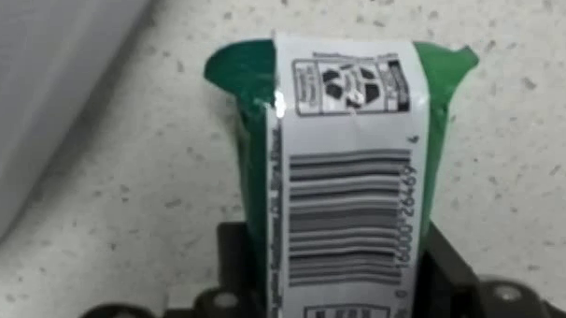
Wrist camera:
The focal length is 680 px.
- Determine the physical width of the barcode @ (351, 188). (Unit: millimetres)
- Something like 26 millimetres.
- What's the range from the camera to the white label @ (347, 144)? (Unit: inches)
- It's 5.3 inches away.
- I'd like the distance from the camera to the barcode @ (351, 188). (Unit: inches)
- Depth: 5.4 inches.
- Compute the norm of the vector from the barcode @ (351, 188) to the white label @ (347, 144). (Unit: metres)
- Roughly 0.010 metres.
